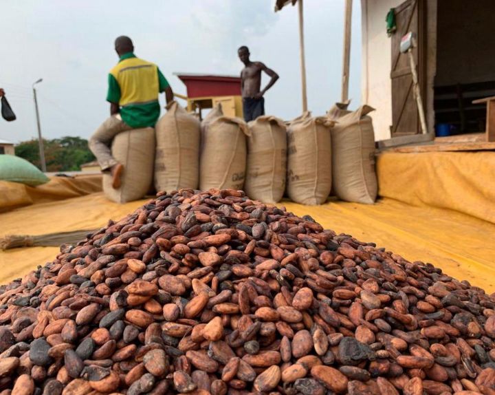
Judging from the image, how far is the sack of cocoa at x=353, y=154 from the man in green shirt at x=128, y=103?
2.14 m
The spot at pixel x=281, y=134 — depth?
4.50 m
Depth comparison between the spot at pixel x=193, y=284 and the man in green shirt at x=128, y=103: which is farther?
the man in green shirt at x=128, y=103
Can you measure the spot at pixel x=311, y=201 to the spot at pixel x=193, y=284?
2.36 m
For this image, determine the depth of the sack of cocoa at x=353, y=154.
4.52 m
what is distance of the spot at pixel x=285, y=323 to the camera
2.20 m
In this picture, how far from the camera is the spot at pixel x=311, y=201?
4.46 m
